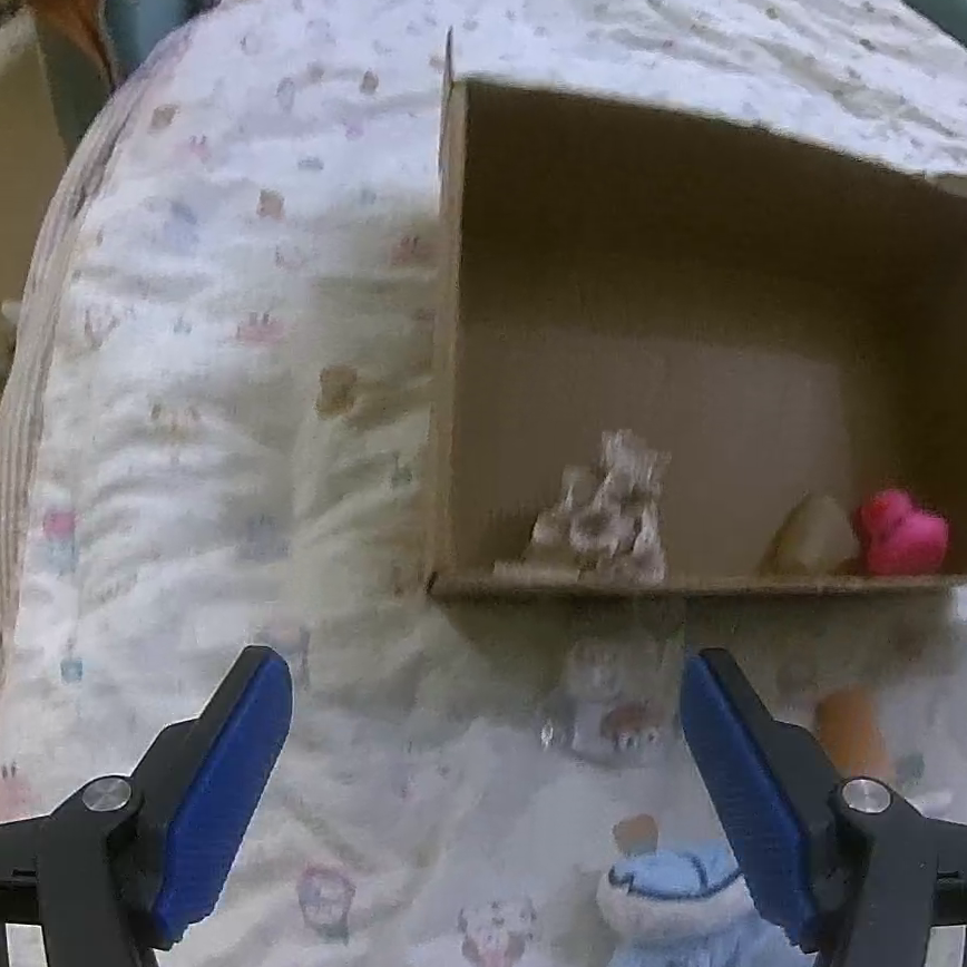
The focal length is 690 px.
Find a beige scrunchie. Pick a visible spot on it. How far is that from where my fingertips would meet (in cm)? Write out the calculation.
Where the fingertips would meet: at (485, 652), depth ≈ 13.1 cm
Beige scrunchie: at (607, 514), depth ≈ 24.5 cm
Ahead = object depth − fingertip depth = 24.5 − 13.1 = 11.4 cm
Right of the fingertips ≈ 4.4 cm
Down from the fingertips ≈ -2.0 cm
Total distance = √(ahead² + right² + down²) = √(11.4² + 4.4² + (-2.0)²) = 12.4 cm
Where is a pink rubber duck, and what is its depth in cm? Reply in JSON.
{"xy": [902, 536], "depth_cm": 27.8}
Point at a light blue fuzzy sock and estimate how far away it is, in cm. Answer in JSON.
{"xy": [702, 965], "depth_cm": 16.9}
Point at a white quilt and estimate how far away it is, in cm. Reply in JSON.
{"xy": [228, 408], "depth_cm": 30.4}
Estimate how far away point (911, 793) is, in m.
0.23
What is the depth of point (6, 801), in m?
0.19
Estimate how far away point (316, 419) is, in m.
0.31
